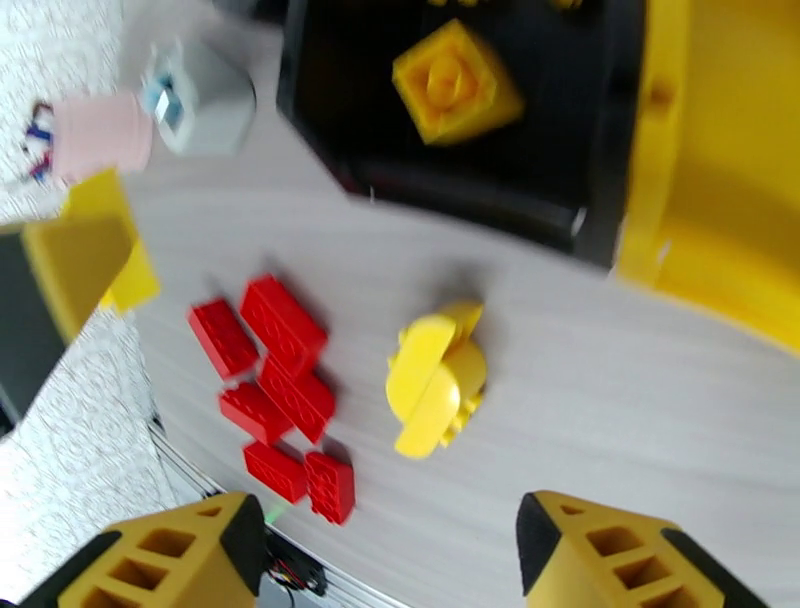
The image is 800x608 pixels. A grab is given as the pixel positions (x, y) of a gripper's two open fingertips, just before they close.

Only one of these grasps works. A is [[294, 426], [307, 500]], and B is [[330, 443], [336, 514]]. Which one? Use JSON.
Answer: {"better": "B", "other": "misses"}

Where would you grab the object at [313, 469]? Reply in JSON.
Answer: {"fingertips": [[338, 445], [351, 523]]}

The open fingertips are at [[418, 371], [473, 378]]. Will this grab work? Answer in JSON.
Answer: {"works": false, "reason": "too_narrow"}

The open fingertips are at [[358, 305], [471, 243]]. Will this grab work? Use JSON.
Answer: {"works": false, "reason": "misses"}

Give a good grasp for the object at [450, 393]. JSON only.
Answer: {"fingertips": [[461, 279], [480, 445]]}

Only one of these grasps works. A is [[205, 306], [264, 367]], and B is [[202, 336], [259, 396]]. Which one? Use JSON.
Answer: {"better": "A", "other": "slips"}

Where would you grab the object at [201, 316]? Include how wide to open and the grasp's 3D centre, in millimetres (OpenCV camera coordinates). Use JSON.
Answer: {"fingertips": [[211, 289], [260, 371]], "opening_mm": 80, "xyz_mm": [-129, 16, 317]}

